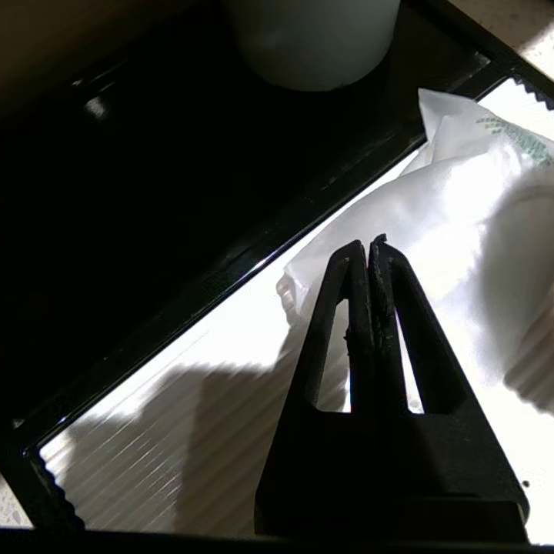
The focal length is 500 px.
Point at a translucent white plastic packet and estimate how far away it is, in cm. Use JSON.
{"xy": [487, 210], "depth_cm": 14.1}
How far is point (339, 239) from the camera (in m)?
0.144
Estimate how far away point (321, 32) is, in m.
0.163
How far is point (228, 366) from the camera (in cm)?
14.4
